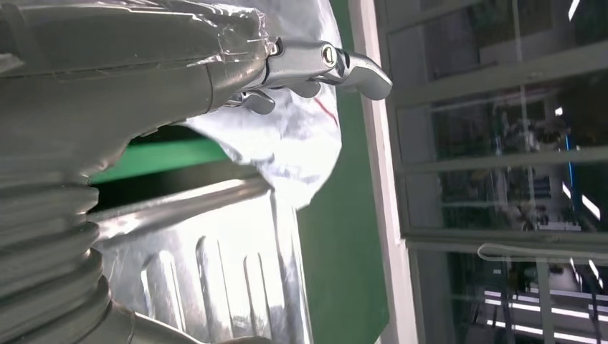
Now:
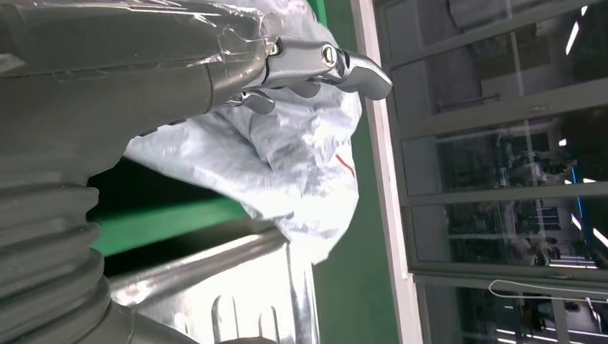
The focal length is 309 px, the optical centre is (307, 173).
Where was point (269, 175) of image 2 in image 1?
[248, 116]
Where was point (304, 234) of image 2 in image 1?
[286, 179]
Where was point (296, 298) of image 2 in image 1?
[281, 245]
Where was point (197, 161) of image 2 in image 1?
hidden
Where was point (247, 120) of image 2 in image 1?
hidden
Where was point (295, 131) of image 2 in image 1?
hidden
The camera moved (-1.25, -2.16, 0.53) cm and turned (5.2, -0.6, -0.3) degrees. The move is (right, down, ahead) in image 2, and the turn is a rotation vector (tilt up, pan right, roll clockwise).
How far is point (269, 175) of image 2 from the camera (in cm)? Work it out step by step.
In image 1: (248, 116)
Lens distortion: small
Corrected for the turn = (248, 116) rotated by (-5.2, 0.6, 0.3) degrees = (252, 144)
Disparity in y = 144 − 175 = -31 px
Pixels from centre = 144 − 173 = -29 px
Depth = (focal length × move down − pixels from centre × move ahead) / disparity = (309 × (-2.16) − (-29) × 0.53) / (-31) = (-667.44 − (-15.37)) / (-31) = -652.07 / (-31) = 21.0 cm
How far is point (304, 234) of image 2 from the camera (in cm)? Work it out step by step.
In image 1: (286, 179)
Lens distortion: small
Corrected for the turn = (286, 179) rotated by (-5.2, 0.6, 0.3) degrees = (289, 207)
Disparity in y = 207 − 234 = -27 px
Pixels from centre = 207 − 173 = 34 px
Depth = (focal length × move down − pixels from centre × move ahead) / disparity = (309 × (-2.16) − 34 × 0.53) / (-27) = (-667.44 − 18.02) / (-27) = -685.46 / (-27) = 25.4 cm
